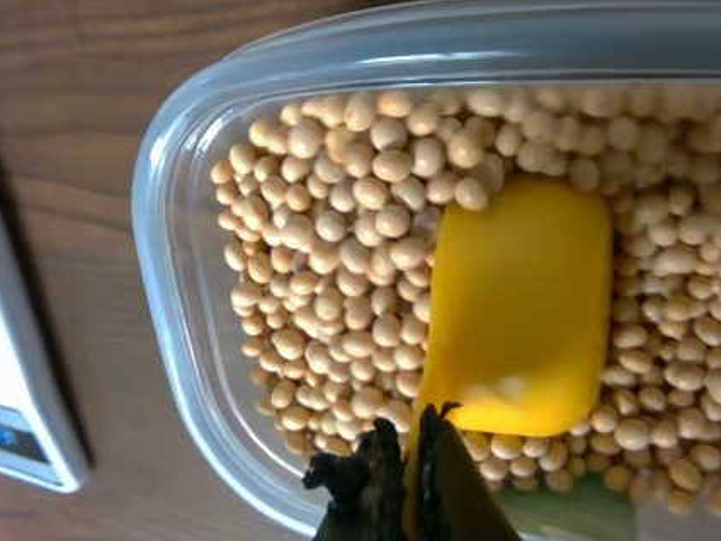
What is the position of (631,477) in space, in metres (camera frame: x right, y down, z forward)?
(0.062, 0.047, 0.122)

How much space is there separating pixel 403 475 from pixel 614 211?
0.225 feet

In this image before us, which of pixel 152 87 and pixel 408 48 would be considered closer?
pixel 408 48

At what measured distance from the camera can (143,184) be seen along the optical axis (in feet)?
0.39

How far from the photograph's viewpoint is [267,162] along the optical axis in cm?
12.5

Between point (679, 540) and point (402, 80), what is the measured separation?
115 millimetres

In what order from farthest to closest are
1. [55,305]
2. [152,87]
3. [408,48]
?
[55,305] > [152,87] > [408,48]

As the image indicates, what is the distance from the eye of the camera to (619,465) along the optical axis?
0.405 ft

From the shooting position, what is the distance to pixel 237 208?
13.0cm

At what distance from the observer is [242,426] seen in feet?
0.48

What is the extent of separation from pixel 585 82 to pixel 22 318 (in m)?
0.26

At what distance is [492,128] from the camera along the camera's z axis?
10.9 centimetres

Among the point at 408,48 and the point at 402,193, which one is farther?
the point at 402,193

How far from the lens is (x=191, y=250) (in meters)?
0.13

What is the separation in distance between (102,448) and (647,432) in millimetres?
275

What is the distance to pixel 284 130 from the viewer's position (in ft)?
0.40

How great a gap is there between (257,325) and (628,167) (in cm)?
9.5

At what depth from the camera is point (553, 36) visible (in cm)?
8.3

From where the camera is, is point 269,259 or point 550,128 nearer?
point 550,128

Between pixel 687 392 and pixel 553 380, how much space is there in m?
0.03

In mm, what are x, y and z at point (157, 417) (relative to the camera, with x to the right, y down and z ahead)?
(-97, 71, 269)

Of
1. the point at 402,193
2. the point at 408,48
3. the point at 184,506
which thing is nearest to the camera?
the point at 408,48

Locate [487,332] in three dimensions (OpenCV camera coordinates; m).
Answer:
(0.025, 0.012, 0.109)
